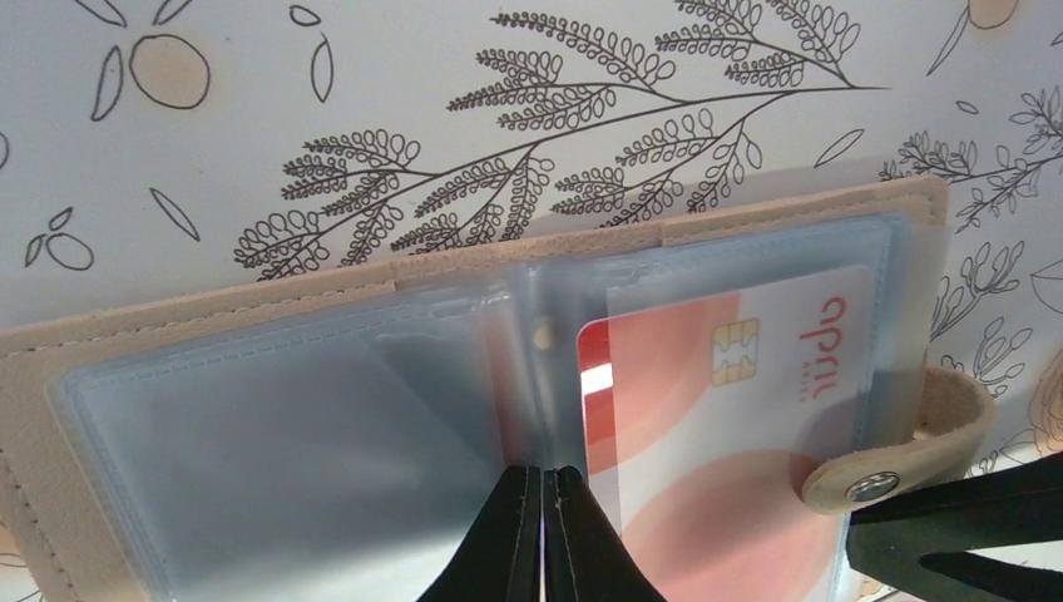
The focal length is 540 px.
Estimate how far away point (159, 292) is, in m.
0.077
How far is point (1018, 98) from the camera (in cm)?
10.3
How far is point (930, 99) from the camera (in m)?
0.098
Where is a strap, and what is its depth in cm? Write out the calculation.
Pixel: (869, 475)
Edge pixels: (848, 511), (983, 386)
Size in pixels = sqrt((983 - 848)**2 + (511 - 386)**2) = 184 px
Physical size ~ 3.7 cm
Depth = focal length * physical size / size in pixels = 540 * 3.7 / 184 = 10.9 cm
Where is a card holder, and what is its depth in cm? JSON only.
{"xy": [426, 337], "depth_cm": 8.4}
